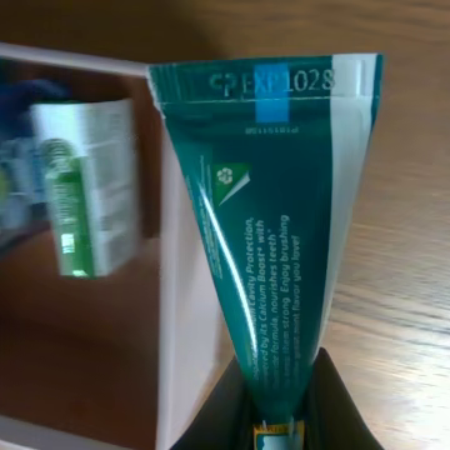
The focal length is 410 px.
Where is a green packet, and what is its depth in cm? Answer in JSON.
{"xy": [270, 116], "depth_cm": 6.6}
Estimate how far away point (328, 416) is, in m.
0.06
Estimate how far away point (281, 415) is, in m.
0.07
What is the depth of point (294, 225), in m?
0.07
